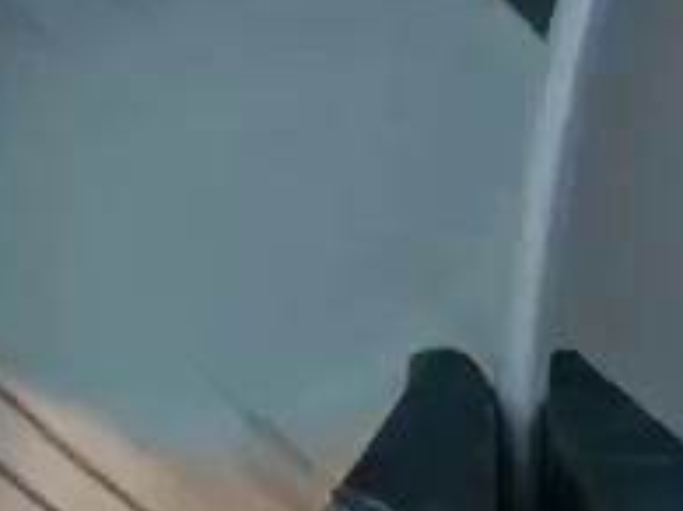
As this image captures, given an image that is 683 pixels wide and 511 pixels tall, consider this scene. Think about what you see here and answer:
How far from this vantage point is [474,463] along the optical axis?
7.9cm

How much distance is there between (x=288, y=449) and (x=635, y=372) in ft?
1.365

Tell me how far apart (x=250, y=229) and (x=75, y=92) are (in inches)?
3.51

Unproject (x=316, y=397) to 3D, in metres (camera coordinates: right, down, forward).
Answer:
(-0.010, 0.063, 0.517)

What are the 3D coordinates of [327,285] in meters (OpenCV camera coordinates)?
(-0.005, 0.012, 0.491)

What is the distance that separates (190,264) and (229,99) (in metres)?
0.072

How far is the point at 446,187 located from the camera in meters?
0.479

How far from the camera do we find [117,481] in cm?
62.6

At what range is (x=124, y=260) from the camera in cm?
47.0

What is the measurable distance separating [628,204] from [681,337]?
0.018m

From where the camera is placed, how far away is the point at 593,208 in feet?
0.388

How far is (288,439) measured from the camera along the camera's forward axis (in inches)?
20.72

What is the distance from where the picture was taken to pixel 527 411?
0.299 feet

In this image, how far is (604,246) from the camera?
0.393 feet

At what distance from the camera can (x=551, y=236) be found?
9.9 cm

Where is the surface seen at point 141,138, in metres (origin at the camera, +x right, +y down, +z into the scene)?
(-0.077, -0.046, 0.449)
